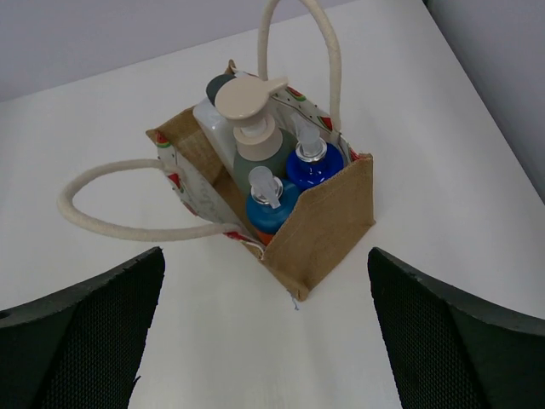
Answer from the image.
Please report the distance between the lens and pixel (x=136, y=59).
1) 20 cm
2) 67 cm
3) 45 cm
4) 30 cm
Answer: 2) 67 cm
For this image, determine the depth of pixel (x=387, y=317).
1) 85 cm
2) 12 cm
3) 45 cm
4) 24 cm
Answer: 2) 12 cm
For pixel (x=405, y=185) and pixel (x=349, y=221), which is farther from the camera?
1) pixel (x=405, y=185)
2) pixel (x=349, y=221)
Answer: 1) pixel (x=405, y=185)
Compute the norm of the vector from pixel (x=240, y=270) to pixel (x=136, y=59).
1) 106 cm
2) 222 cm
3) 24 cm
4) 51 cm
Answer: 4) 51 cm
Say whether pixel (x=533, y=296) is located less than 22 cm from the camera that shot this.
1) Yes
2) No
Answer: 2) No
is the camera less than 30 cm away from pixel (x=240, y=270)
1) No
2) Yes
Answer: 1) No
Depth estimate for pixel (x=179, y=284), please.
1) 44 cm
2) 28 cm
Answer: 1) 44 cm
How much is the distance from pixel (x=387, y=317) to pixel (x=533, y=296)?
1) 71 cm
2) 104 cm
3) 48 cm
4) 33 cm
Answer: 4) 33 cm
